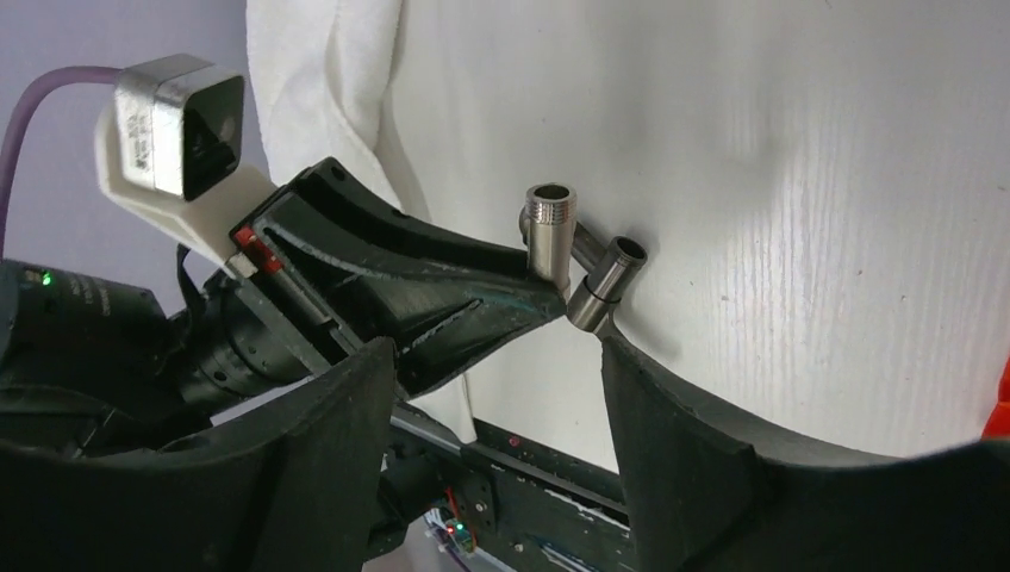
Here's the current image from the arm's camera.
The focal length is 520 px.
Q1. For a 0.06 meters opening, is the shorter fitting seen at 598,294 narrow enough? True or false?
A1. true

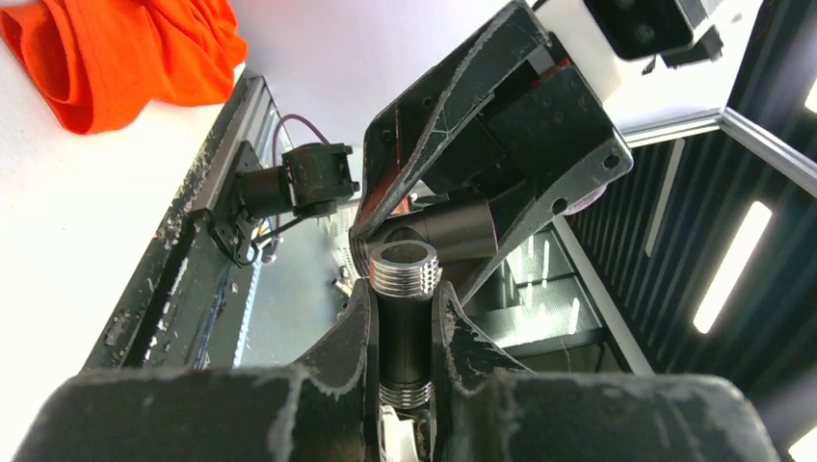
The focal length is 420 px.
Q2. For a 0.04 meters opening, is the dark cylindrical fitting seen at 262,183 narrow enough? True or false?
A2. false

